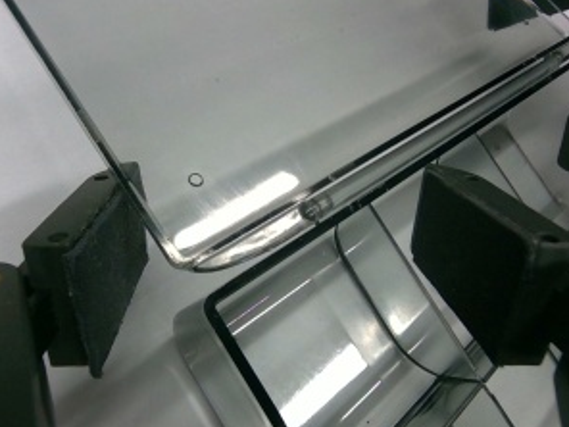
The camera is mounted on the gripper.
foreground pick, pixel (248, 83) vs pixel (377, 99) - Pixel (248, 83)
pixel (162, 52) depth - 138 mm
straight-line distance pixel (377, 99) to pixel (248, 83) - 57 mm
